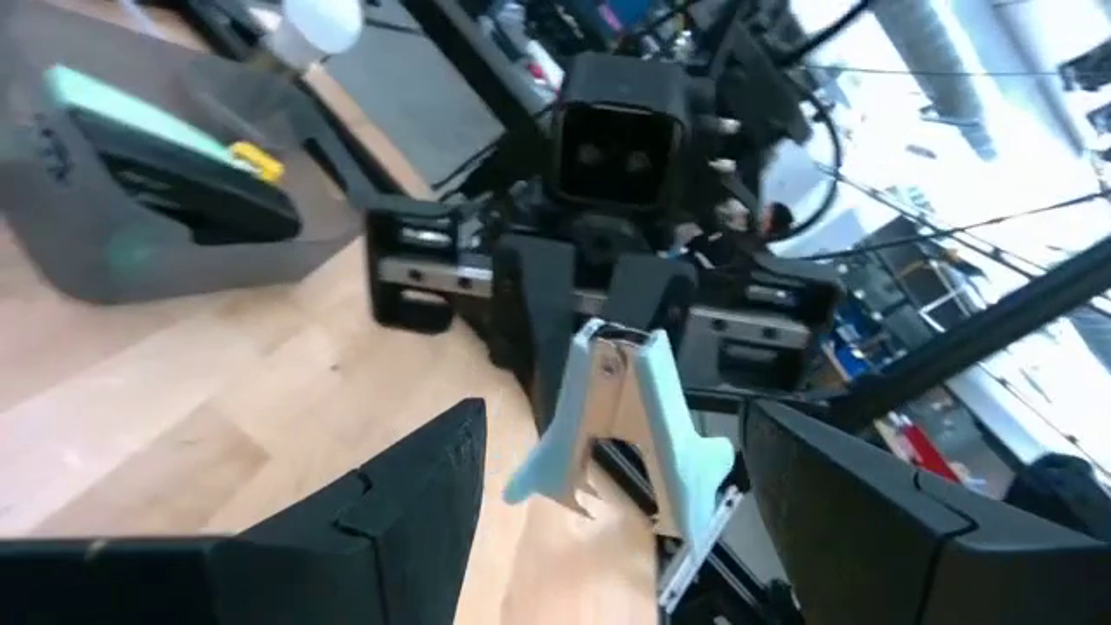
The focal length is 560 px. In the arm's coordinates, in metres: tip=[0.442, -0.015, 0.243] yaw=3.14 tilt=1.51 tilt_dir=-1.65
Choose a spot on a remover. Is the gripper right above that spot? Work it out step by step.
Remover: at (618, 408)
Where the gripper would land: below the picture
Offset right in the picture ≈ 0.008 m
Offset up in the picture ≈ 0.015 m
Picture right, in the arm's axes = (cos(yaw), sin(yaw)) = (cos(3.14), sin(3.14)) = (-1.000, 0.002)
Picture up, in the arm's axes = (-sin(yaw), cos(yaw)) = (-0.002, -1.000)
Move = offset right · picture right + offset up · picture up = 0.008 · (-1.000, 0.002) + 0.015 · (-0.002, -1.000) = (-0.008, -0.015) m
Goal = tip + move = (0.442, -0.015) + (-0.008, -0.015) = (0.434, -0.030) m
Length of the move = √((-0.008)² + (-0.015)²) = 0.017 m
Lined up (within 0.02 m)? 0.017 < 0.02, so yes
